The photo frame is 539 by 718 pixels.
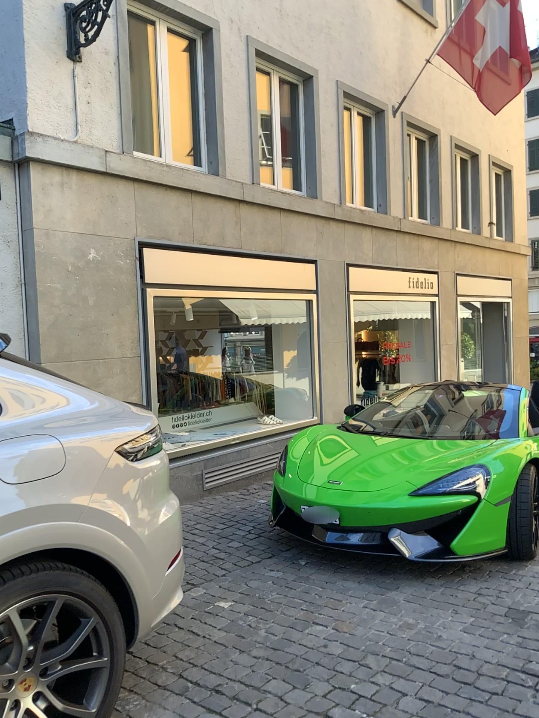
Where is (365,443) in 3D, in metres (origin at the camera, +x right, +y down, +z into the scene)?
(0.74, 0.70, 4.56)

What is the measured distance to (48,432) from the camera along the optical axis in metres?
2.11

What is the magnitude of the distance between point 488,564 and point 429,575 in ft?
1.32

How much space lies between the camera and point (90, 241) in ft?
15.7

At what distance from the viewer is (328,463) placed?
4.26 metres

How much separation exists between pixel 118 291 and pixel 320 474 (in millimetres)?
2241

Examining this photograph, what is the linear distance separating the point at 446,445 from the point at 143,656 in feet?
8.16

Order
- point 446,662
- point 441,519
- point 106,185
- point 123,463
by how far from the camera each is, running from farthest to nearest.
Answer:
point 106,185 → point 441,519 → point 446,662 → point 123,463

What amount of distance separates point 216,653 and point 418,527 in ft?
5.37

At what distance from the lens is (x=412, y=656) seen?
268 centimetres

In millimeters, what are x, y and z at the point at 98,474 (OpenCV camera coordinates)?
(-615, 445, 2166)

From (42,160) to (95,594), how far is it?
3.49 meters

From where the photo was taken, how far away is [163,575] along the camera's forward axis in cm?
244

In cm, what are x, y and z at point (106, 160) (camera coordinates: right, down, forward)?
(-128, -151, 474)

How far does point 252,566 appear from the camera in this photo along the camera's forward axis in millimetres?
3922

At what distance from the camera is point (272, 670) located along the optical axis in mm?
2598

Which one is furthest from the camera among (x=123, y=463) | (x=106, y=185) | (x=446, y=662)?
(x=106, y=185)

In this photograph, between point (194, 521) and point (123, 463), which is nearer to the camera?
point (123, 463)

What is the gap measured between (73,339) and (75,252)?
26.9 inches

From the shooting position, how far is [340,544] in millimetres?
4250

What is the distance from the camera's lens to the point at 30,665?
1926 mm
